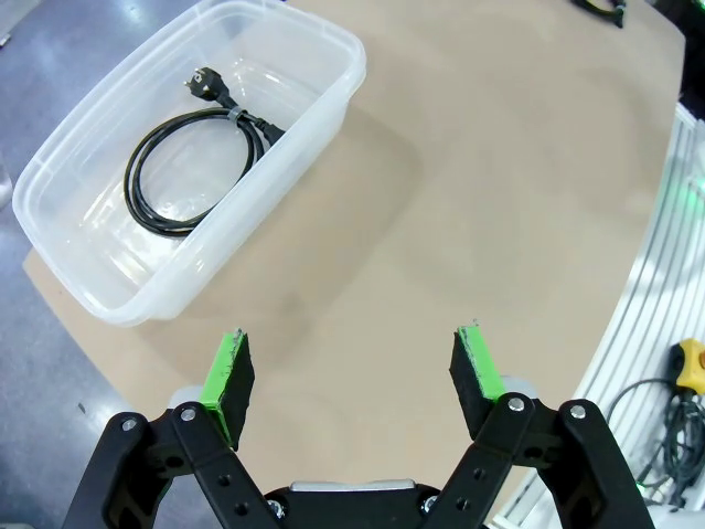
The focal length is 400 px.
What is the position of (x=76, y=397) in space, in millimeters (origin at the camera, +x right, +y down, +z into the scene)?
(-998, 473, 1146)

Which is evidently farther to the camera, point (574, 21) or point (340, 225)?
point (574, 21)

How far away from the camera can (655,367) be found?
518 millimetres

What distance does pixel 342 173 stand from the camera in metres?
0.42

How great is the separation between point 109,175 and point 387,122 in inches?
12.75

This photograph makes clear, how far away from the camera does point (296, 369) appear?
361mm

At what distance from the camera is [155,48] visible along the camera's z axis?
1.110 ft

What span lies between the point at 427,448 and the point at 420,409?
40 millimetres

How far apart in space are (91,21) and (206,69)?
2232 millimetres

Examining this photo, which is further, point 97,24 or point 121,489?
point 97,24

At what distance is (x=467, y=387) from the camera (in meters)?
0.12

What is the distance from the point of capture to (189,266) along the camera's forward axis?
28.7 cm

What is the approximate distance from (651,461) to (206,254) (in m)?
0.69

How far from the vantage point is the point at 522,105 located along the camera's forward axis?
0.46m

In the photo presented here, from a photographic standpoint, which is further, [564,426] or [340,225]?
[340,225]

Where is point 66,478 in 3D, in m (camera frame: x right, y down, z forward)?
(-1.067, 0.792, 1.058)

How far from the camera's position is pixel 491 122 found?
45.0cm
